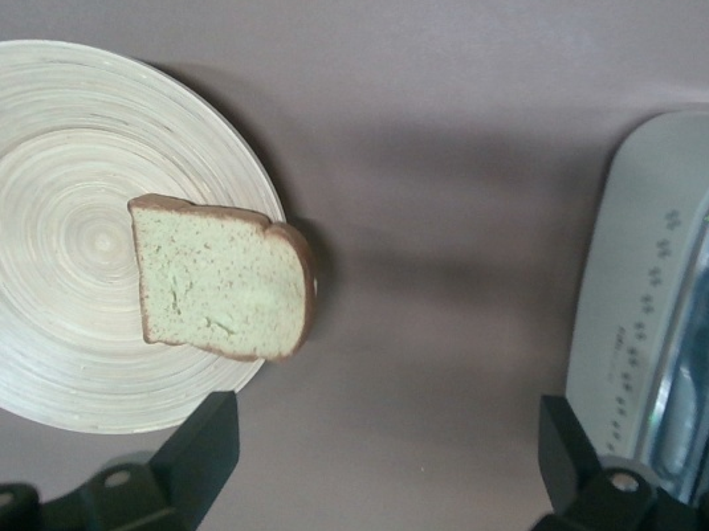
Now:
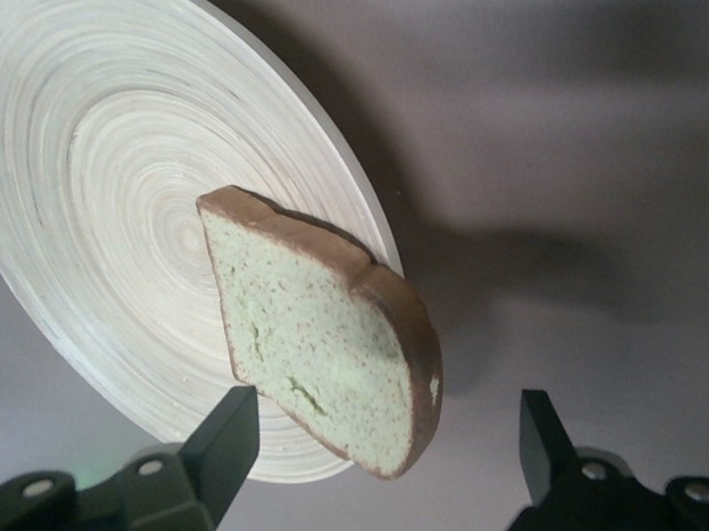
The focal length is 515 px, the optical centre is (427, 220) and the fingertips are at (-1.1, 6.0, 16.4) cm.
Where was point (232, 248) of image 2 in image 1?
[161, 231]
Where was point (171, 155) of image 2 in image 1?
[96, 176]
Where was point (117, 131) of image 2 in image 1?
[44, 160]
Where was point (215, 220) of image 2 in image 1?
[146, 213]
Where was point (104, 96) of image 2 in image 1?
[39, 133]
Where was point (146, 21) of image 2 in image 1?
[106, 82]
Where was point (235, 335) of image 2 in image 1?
[152, 303]
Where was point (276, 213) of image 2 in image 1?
[193, 205]
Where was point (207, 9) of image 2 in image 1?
[167, 77]
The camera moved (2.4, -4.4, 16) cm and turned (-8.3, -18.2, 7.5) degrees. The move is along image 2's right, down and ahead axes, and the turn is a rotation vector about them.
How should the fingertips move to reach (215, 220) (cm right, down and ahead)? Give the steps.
Match in image 1: (146, 213)
Lens distortion: small
With the camera's turn undone = (146, 213) rotated by (8.3, 18.2, -7.5) degrees = (328, 165)
Parallax in x = 328 - 215 = 113 px
Pixels from centre = 328 - 427 = -99 px
Depth = (focal length * move right - pixels from centre * move ahead) / parallax = (515 * 2.4 - (-99) * 16) / 113 = (1236 - (-1584)) / 113 = 2820 / 113 = 25.0 cm
Right of the camera = (x - centre x) * depth / focal length = (215 - 427) * 25.0 / 515 = -10.3 cm
Down from the camera = (y - centre y) * depth / focal length = (220 - 220) * 25.0 / 515 = 0.0 cm
Offset = (right, down, depth) - fingertips = (-10.3, 0.0, 25.0) - (-1.1, 6.0, 16.4) = (-9.2, -6.0, 8.6) cm
Between the fingers? no
